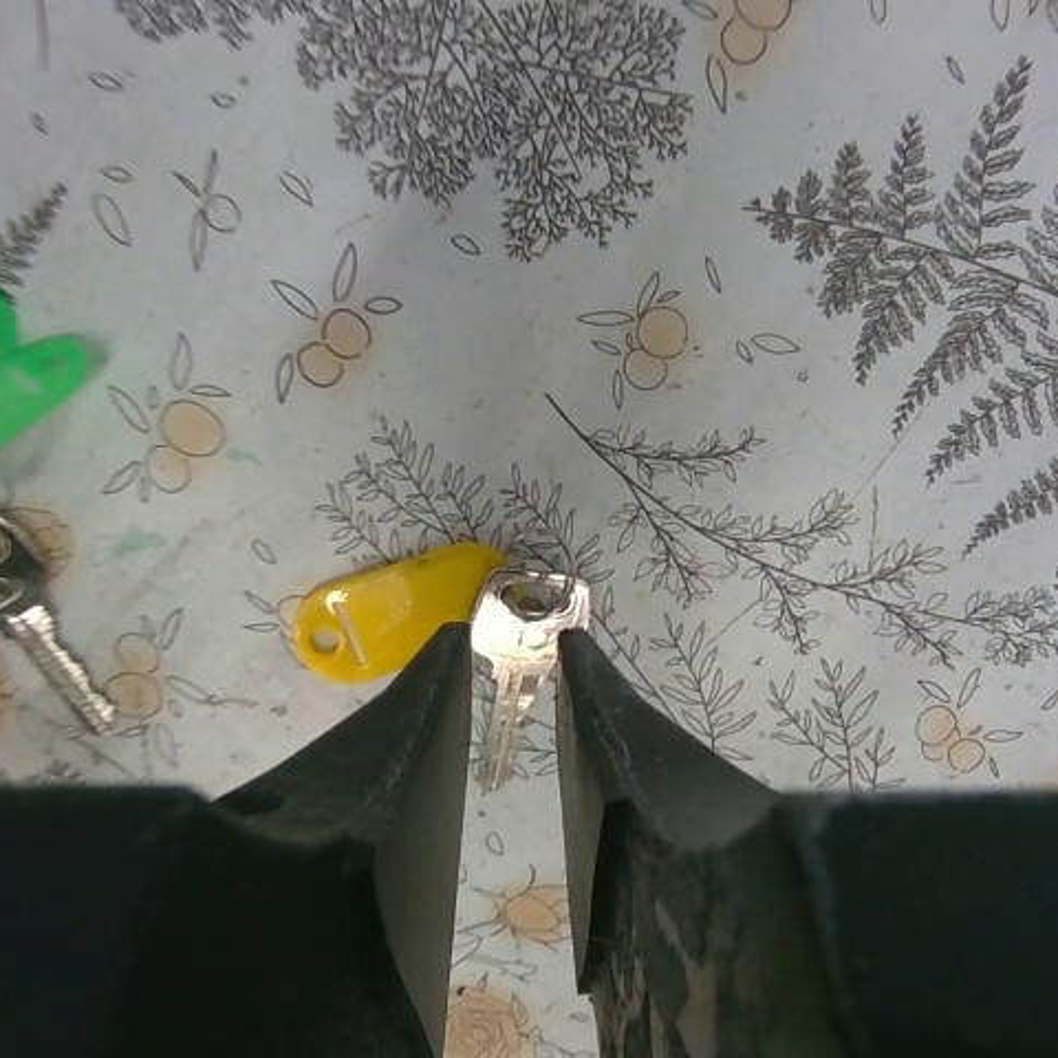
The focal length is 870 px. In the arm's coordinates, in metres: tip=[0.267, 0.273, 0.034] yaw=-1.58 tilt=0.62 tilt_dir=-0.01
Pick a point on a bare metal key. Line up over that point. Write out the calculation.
Bare metal key: at (516, 629)
Where the gripper would land: (514, 598)
Offset right in the image ≈ 0.000 m
Offset up in the image ≈ -0.007 m
Image right, in the arm's axes = (cos(yaw), sin(yaw)) = (cos(-1.58), sin(-1.58)) = (-0.009, -1.000)
Image up, in the arm's axes = (-sin(yaw), cos(yaw)) = (1.000, -0.009)
Move = offset right · image right + offset up · image up = 0.000 · (-0.009, -1.000) + (-0.007) · (1.000, -0.009) = (-0.007, 0.000) m
New position = tip + move = (0.267, 0.273) + (-0.007, 0.000) = (0.260, 0.273) m
Distance to move = √((-0.007)² + 0.000²) = 0.007 m
Lined up already (within 0.02 m)? 0.007 < 0.02, so yes
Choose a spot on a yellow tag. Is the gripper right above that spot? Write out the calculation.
Yellow tag: at (364, 622)
Where the gripper would land: (514, 598)
Offset right in the image ≈ -0.031 m
Offset up in the image ≈ -0.005 m
Image right, in the arm's axes = (cos(yaw), sin(yaw)) = (cos(-1.58), sin(-1.58)) = (-0.009, -1.000)
Image up, in the arm's axes = (-sin(yaw), cos(yaw)) = (1.000, -0.009)
Move = offset right · image right + offset up · image up = -0.031 · (-0.009, -1.000) + (-0.005) · (1.000, -0.009) = (-0.005, 0.031) m
New position = tip + move = (0.267, 0.273) + (-0.005, 0.031) = (0.262, 0.304) m
Distance to move = √((-0.005)² + 0.031²) = 0.031 m
Lined up (within 0.02 m)? 0.031 ≥ 0.02, so no
